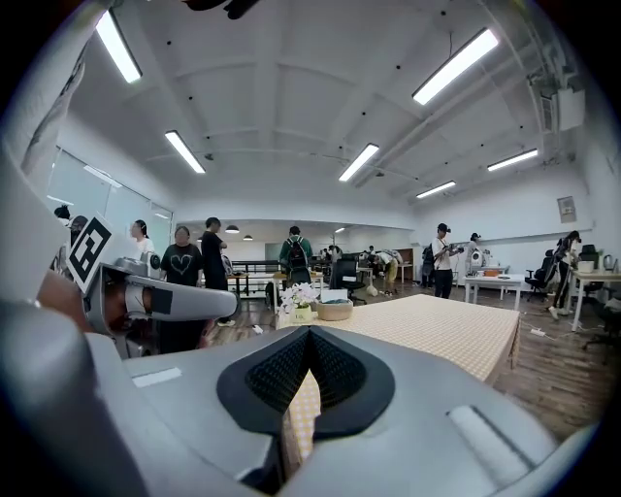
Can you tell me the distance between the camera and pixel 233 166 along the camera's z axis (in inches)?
137.27

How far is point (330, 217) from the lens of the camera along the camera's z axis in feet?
13.691

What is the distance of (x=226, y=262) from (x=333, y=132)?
3.407 metres

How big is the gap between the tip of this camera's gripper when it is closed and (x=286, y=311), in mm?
598

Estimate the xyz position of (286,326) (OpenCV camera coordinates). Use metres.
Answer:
(-0.117, 0.375, 0.669)

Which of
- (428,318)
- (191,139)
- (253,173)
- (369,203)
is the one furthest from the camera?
(369,203)

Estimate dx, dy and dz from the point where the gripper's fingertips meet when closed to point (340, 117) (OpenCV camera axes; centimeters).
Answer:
(56.0, -253.8, 205.8)

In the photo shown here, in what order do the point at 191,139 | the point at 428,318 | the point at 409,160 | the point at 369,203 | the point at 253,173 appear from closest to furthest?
the point at 428,318, the point at 191,139, the point at 409,160, the point at 253,173, the point at 369,203

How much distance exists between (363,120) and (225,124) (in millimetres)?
2692

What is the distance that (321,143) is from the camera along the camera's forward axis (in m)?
2.895

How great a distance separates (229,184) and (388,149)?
13.400ft

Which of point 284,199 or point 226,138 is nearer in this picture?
point 226,138

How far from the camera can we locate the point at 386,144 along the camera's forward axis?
263.5 cm

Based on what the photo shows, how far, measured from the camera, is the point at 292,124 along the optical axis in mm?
2405

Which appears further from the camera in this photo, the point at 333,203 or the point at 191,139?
the point at 333,203

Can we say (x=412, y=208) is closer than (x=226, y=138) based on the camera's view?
No

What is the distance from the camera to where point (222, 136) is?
2412 millimetres

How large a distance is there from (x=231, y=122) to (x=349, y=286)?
4156 mm

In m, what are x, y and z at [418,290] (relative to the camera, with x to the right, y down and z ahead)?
(3.297, 1.230, 3.796)

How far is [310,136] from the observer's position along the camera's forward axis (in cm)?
270.3

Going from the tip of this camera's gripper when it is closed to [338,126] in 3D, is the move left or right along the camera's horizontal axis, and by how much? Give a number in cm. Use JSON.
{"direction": "right", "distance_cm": 55.5}

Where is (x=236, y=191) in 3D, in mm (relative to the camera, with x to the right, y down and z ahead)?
(-1977, -1564, 3504)

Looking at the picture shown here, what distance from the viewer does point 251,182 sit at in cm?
362.3

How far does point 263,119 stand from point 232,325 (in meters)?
3.730

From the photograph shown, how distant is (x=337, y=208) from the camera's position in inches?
167.50

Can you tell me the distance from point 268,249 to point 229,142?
390.3cm

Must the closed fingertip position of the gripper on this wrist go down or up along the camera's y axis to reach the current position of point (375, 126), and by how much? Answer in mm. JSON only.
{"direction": "up", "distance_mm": 2492}
